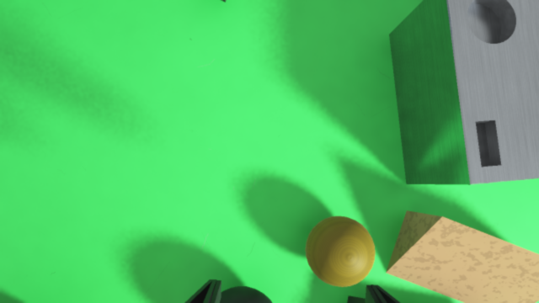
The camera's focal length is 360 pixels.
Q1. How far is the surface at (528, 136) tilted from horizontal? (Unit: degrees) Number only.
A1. 0

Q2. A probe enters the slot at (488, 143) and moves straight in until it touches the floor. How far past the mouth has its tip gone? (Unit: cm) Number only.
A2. 0.7

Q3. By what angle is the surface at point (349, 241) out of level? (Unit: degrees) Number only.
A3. 24

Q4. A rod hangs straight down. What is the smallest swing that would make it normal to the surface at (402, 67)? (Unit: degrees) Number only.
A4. 90

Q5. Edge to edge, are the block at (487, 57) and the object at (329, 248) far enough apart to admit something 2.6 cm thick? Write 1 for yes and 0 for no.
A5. 1

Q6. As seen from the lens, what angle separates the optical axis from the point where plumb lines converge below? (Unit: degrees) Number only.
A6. 7

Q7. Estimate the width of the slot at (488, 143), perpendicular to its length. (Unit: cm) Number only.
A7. 1.0

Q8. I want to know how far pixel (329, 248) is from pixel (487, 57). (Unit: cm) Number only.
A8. 12.0

